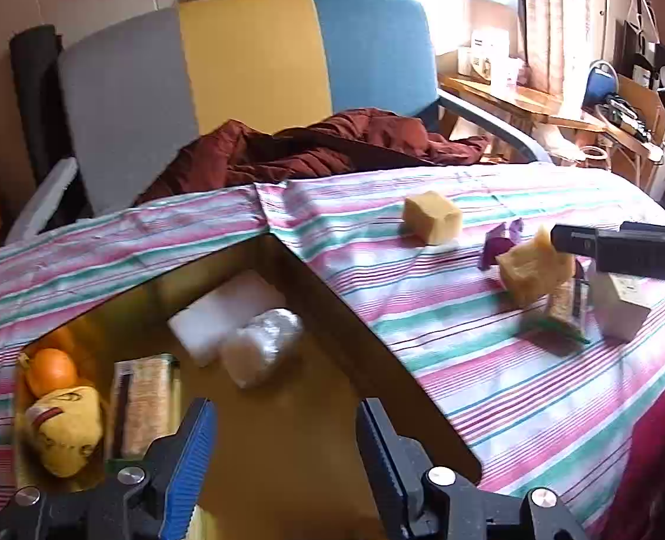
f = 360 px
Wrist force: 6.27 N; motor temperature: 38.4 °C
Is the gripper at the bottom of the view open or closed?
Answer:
Open
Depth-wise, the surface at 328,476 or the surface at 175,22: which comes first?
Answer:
surface at 328,476
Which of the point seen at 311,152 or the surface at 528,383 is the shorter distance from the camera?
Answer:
surface at 528,383
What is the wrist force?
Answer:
6.27 N
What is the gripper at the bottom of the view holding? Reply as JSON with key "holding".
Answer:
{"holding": null}
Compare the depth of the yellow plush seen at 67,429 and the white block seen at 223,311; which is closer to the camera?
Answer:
yellow plush
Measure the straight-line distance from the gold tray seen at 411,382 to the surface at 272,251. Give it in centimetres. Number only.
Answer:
18.3
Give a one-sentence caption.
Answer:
A robot gripper hovers over an open box of small items on a table with a striped cloth.
